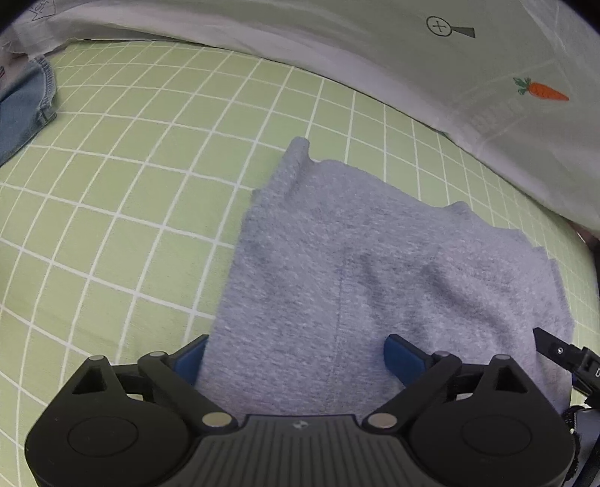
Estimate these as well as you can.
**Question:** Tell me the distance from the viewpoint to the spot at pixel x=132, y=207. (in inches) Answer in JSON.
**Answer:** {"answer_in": 7}

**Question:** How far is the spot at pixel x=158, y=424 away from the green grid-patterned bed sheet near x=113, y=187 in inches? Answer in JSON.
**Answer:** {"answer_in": 7}

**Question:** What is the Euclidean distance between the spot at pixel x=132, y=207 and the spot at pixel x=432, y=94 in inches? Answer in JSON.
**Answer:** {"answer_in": 13}

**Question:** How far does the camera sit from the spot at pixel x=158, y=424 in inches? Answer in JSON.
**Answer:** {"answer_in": 2}

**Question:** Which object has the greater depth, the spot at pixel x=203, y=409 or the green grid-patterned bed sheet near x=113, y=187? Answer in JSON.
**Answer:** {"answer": "green grid-patterned bed sheet near x=113, y=187"}

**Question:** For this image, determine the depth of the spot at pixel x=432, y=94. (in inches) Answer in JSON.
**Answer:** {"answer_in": 10}

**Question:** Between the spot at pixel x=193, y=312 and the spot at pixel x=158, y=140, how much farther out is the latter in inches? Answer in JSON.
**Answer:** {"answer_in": 1}

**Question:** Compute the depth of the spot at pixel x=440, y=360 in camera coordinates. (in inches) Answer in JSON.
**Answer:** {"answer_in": 4}

